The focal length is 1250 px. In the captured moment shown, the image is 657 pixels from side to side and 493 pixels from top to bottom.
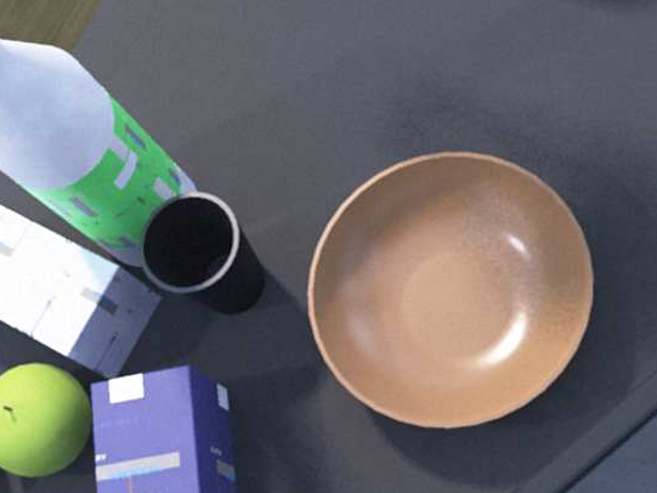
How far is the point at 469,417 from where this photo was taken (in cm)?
74.4

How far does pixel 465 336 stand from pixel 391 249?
0.249 ft

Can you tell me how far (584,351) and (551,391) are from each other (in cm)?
3.2

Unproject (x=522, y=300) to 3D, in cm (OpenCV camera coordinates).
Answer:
(12.3, 3.4, 78.9)

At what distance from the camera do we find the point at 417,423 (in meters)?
0.74

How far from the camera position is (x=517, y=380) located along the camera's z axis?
76.0cm

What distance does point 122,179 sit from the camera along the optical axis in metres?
0.76

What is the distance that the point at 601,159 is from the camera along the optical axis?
810 mm

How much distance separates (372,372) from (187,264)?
0.14 metres

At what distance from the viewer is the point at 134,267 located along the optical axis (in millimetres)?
870

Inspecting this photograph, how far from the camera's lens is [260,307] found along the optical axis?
2.744 feet

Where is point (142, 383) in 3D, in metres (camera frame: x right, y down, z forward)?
(-0.113, 0.083, 0.761)

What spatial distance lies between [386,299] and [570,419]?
0.457 ft

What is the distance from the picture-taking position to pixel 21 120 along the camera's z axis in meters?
0.67

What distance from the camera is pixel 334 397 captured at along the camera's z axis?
0.80 m

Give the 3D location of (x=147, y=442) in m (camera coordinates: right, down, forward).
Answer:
(-0.108, 0.117, 0.748)

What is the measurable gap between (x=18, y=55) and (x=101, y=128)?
0.07 meters
